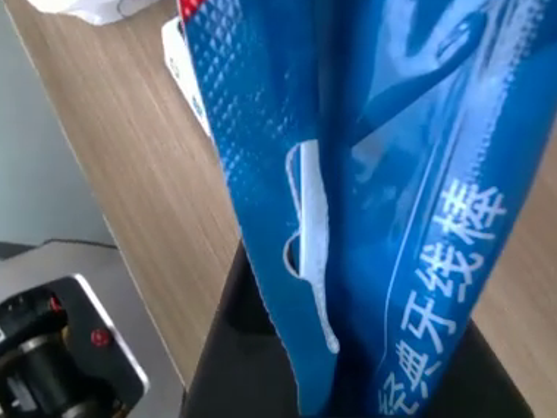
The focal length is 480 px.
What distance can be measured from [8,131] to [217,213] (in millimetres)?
1060

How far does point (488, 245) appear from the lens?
55mm

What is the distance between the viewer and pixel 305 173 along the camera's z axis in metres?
0.059

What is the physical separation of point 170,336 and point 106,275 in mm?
572

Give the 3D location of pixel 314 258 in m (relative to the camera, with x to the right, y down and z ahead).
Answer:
(0.005, 0.007, 0.064)

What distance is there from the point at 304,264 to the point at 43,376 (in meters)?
0.887

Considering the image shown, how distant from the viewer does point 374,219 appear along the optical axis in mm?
61

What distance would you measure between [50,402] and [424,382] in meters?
0.881

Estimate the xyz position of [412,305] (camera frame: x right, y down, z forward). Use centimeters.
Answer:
(1.7, 1.2, 6.1)

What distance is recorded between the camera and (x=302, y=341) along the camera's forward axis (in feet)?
0.224

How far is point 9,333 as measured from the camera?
0.850 meters

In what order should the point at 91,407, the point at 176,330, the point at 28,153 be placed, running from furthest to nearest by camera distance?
1. the point at 28,153
2. the point at 91,407
3. the point at 176,330

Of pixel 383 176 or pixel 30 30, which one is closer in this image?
pixel 383 176

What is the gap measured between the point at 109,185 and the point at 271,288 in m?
0.381

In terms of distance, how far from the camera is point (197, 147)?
431 mm

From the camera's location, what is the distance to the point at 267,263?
0.065 metres

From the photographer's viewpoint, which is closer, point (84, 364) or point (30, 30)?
point (30, 30)

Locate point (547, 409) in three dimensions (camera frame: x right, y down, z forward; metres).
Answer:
(0.215, 0.161, 0.378)

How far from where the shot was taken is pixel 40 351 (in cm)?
82.3

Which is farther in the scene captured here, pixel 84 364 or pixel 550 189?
pixel 84 364

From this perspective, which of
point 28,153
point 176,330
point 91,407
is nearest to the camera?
point 176,330

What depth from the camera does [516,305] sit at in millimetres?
403

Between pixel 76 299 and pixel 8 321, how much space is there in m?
0.125
